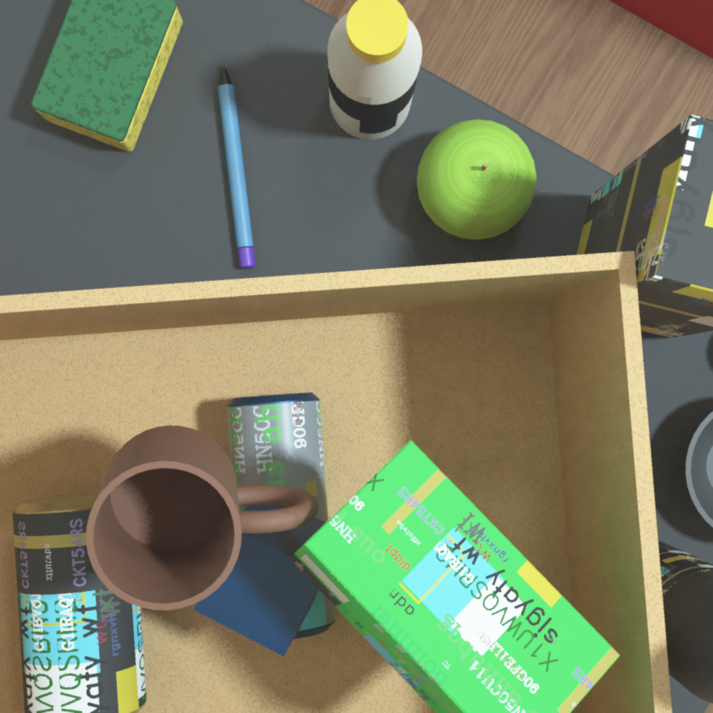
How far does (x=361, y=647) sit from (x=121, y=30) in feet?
1.264

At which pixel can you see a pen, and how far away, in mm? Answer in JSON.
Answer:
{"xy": [235, 171], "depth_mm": 649}

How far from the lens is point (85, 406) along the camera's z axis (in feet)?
2.130

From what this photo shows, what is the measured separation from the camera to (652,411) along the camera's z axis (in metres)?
0.657

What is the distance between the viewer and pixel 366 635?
51.7cm

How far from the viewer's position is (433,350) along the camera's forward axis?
2.144ft

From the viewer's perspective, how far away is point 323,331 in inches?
25.71

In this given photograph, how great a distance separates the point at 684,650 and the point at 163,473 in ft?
0.856

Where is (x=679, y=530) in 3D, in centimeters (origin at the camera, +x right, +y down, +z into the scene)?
(19.3, 10.4, 65.5)

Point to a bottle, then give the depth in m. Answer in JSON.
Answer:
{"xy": [373, 68], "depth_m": 0.547}

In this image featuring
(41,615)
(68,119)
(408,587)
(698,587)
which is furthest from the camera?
(68,119)

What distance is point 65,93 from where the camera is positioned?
24.64 inches

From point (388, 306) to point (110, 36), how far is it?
0.735 feet

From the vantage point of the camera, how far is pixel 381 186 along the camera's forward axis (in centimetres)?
66.0

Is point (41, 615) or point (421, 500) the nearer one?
point (421, 500)

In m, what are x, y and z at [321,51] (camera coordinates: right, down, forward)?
(-0.021, -0.185, 0.662)

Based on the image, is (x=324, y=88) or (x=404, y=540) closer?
(x=404, y=540)

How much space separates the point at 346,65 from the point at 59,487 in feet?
0.977

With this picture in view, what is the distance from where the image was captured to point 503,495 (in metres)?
0.651
